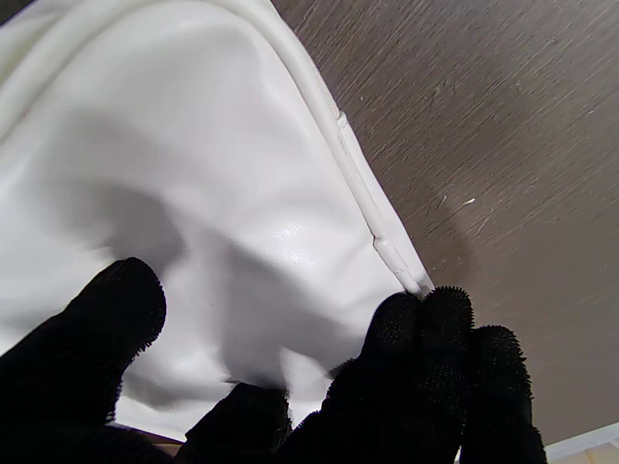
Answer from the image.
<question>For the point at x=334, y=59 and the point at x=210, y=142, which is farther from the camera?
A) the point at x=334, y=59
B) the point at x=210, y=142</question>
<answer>A</answer>
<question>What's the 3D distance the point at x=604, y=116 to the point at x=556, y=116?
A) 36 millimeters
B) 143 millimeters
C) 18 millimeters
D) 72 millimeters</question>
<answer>C</answer>
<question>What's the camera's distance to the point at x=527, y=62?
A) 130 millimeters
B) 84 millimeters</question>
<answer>A</answer>
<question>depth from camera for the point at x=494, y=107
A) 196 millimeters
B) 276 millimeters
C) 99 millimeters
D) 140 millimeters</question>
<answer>D</answer>
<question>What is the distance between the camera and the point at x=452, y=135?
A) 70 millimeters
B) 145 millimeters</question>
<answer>B</answer>
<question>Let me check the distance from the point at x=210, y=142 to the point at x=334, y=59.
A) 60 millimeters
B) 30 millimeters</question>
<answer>A</answer>
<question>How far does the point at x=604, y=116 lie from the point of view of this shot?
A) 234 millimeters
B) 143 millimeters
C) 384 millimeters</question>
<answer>B</answer>
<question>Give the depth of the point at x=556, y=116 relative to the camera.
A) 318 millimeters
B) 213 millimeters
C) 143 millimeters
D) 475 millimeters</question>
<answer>C</answer>
